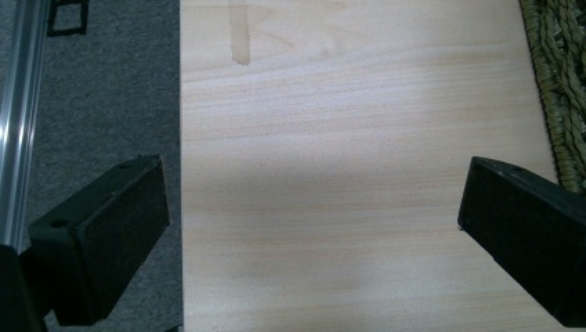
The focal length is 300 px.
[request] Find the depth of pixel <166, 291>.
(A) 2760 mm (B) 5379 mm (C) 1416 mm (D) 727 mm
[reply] (D) 727 mm
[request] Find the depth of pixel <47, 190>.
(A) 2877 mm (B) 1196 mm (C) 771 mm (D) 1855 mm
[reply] (C) 771 mm
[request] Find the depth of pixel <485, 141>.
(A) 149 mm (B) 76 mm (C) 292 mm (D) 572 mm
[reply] (A) 149 mm
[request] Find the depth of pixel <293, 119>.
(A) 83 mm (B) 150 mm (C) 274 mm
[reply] (B) 150 mm
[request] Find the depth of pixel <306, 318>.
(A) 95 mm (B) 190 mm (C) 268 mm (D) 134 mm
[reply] (D) 134 mm
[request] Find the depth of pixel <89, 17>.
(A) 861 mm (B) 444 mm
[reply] (A) 861 mm
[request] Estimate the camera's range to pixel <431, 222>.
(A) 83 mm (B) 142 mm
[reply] (B) 142 mm
